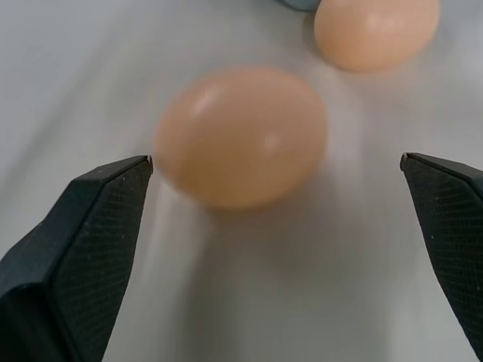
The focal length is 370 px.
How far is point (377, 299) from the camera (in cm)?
10.6
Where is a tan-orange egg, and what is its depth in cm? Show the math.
Position in the image: (378, 18)
Opposite edges: (314, 29), (439, 7)
Apparent span = sqrt((439 - 314)^2 + (29 - 7)^2) = 127 px
Real span ≈ 4.7 cm
Distance from the camera = focal length * real span / apparent span = 370 * 4.7 / 127 = 13.7 cm
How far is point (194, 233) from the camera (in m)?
0.11
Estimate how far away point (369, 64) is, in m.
0.14
